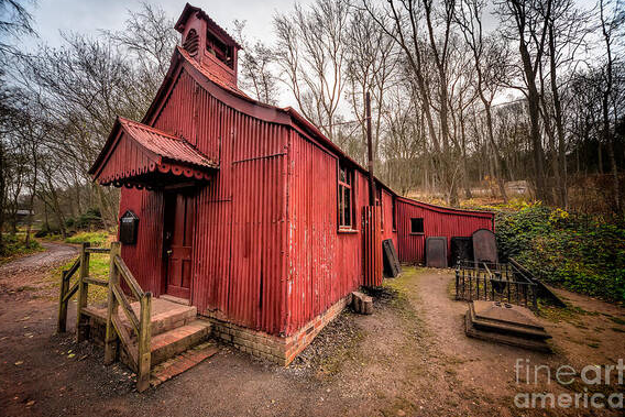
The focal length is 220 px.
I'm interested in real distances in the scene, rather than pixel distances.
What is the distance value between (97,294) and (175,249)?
17.1 feet

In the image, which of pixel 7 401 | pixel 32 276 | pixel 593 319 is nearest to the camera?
pixel 7 401

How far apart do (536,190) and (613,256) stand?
11.0m

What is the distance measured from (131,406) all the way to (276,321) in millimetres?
1991

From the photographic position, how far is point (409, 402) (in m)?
2.87

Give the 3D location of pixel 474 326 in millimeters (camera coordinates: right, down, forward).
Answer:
(3334, 2426, 4446)

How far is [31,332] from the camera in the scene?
16.0ft

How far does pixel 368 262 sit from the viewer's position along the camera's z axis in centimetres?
727

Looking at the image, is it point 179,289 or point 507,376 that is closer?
point 507,376

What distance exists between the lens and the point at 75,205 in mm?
35656

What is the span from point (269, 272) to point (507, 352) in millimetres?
4492

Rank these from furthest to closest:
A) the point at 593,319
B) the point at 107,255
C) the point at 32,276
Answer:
the point at 107,255 → the point at 32,276 → the point at 593,319

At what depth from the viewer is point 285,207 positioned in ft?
12.6

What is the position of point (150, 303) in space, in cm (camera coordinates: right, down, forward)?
(-233, 137, 328)

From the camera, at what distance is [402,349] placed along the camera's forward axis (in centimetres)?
417

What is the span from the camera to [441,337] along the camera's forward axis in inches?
178

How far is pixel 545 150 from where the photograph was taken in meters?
22.5

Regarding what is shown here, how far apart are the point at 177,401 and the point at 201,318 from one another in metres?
1.68

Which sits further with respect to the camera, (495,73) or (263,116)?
(495,73)

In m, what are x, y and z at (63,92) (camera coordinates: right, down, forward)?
(-13.70, -6.32, 13.00)

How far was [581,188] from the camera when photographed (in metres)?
15.8

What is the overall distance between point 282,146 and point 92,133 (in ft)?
60.7
